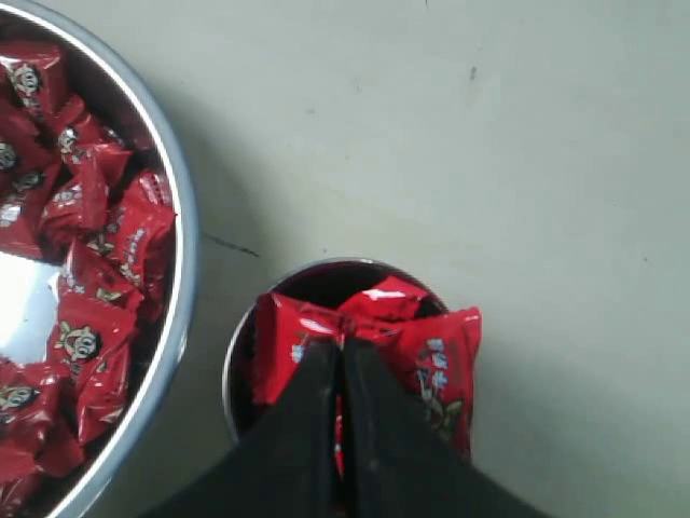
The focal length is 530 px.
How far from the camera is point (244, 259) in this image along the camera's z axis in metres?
0.23

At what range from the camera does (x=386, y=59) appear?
10.21 inches

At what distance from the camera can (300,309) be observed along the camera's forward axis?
138 mm

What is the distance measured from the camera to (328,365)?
0.332 feet

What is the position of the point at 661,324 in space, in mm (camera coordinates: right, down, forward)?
(137, 38, 231)

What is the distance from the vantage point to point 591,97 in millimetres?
262

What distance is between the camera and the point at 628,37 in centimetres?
27.4

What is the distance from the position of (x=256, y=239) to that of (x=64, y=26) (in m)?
0.11

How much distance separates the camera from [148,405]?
0.17 meters

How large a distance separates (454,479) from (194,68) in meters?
0.23

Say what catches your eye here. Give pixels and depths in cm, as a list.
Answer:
- small steel cup [237, 364]: 14.0 cm

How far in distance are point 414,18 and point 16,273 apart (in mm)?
213

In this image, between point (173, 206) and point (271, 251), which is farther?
point (271, 251)

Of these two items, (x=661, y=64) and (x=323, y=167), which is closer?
(x=323, y=167)

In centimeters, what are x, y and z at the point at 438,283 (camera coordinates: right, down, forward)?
(4.1, 2.0, 22.9)

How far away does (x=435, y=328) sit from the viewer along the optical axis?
0.13 metres

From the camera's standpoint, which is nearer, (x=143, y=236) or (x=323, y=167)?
(x=143, y=236)

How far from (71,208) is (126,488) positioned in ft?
0.34
